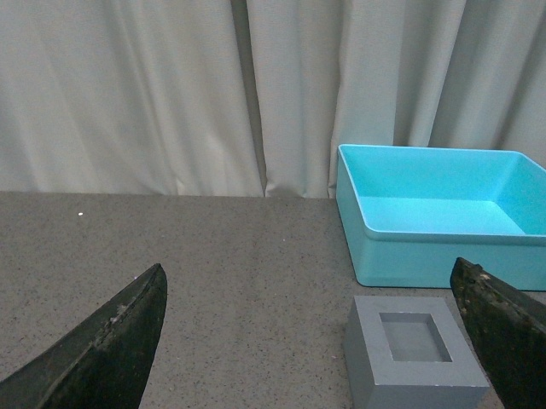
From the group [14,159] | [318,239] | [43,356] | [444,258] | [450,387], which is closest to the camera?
[43,356]

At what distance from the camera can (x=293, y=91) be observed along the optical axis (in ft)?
1.69

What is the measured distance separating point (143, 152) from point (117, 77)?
0.13 meters

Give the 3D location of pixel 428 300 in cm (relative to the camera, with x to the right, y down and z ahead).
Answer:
(15.4, 8.9, 33.4)

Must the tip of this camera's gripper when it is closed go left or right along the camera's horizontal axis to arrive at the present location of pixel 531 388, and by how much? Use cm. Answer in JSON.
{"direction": "right", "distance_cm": 4.6}

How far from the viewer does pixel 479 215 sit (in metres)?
0.60

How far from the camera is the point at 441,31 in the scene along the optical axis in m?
0.48

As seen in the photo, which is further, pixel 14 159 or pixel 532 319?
pixel 14 159

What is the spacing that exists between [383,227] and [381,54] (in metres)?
0.27

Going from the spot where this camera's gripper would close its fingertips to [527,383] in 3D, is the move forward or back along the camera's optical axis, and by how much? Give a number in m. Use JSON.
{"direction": "back", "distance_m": 0.028}

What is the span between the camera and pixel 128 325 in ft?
0.25

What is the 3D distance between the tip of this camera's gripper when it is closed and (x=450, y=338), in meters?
0.26

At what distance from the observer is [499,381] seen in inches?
3.23

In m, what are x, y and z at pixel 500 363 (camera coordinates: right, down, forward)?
(0.055, 0.037, 0.081)

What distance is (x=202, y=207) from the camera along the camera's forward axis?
599 mm

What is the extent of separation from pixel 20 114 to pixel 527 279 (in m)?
0.79

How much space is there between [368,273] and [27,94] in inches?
22.73

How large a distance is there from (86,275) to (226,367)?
24.0 cm

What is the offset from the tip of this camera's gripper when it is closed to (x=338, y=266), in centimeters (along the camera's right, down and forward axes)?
(8.3, 6.2, 38.2)

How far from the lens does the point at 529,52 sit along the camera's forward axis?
1.772ft

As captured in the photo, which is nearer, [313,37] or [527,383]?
[527,383]

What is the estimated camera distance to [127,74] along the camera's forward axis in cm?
51.8

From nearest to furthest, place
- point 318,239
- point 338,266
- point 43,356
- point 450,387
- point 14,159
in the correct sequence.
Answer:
1. point 43,356
2. point 450,387
3. point 338,266
4. point 318,239
5. point 14,159

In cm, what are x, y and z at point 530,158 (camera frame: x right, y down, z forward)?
(46.8, -9.4, 61.3)

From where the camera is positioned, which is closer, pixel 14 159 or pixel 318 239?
pixel 318 239

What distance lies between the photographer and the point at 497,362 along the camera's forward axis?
0.08 m

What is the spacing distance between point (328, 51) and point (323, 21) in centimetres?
4.2
